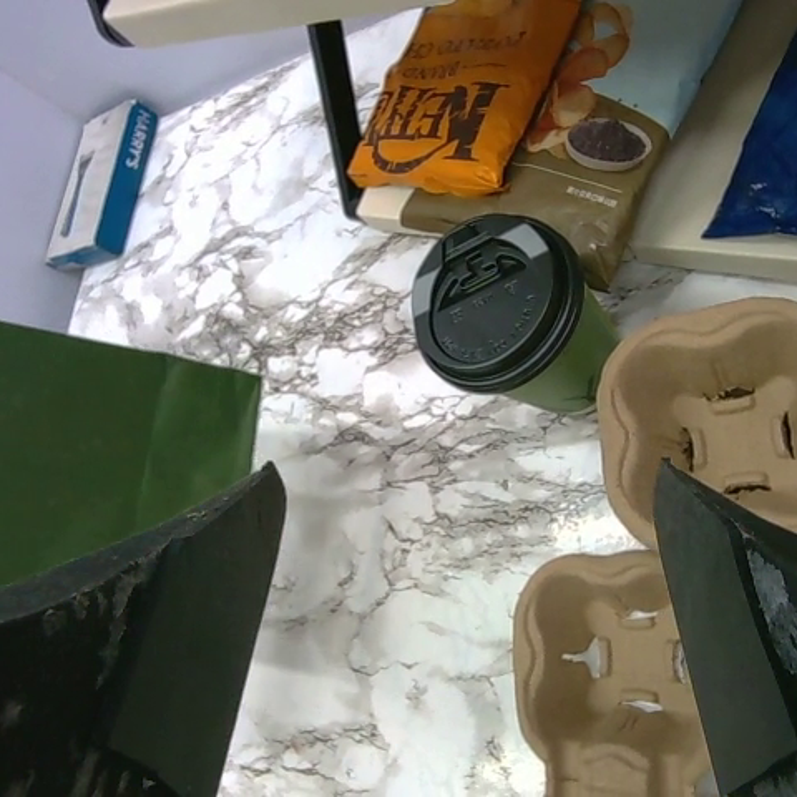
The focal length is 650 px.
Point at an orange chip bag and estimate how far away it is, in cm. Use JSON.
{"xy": [464, 90], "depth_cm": 41.0}
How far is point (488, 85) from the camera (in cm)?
40.0
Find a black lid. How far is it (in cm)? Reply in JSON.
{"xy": [497, 299], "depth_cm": 30.4}
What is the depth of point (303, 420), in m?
0.518
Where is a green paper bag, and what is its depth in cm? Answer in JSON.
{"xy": [92, 440], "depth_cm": 28.8}
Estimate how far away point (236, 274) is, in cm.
61.7
